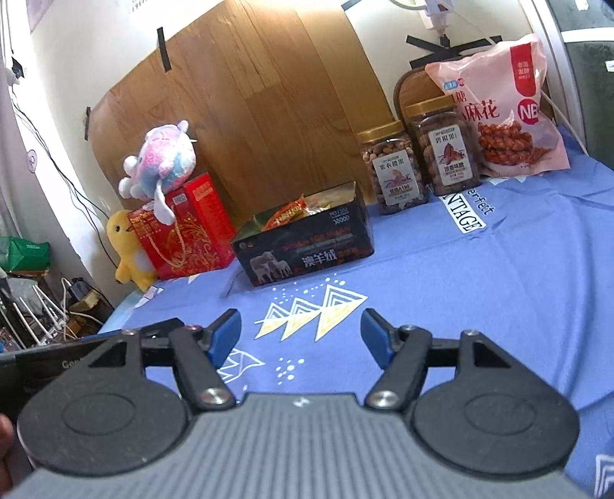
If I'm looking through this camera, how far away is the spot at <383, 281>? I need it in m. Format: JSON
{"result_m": 0.313}

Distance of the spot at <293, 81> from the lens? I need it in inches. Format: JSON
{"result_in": 17.6}

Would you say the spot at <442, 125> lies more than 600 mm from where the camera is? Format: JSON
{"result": false}

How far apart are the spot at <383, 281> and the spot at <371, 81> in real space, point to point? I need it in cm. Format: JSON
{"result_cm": 35.7}

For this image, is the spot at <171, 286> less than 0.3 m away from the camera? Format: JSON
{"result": false}

